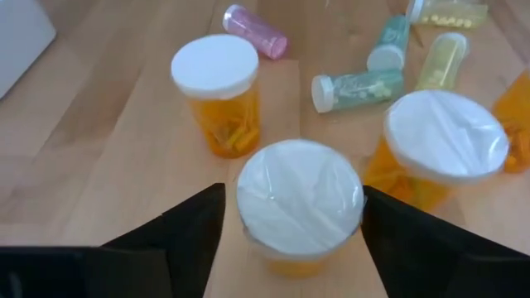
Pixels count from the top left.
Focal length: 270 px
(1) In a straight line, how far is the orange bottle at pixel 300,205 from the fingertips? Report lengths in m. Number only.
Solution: 0.016
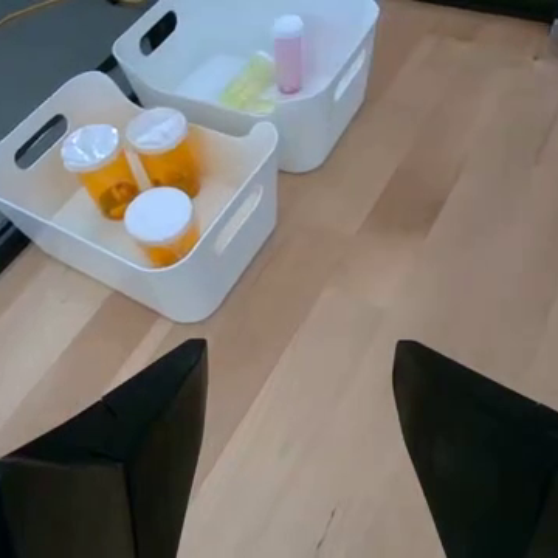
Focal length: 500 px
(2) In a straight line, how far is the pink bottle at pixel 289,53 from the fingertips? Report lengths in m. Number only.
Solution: 0.403
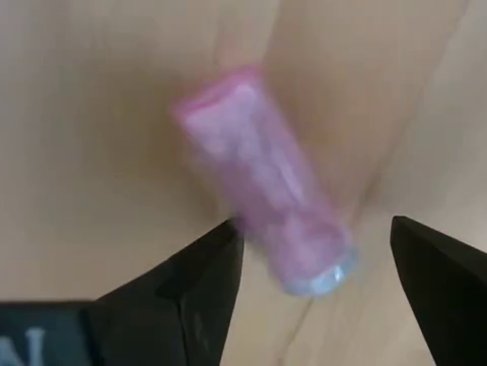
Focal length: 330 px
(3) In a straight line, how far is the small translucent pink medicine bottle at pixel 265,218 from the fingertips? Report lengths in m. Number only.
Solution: 0.021
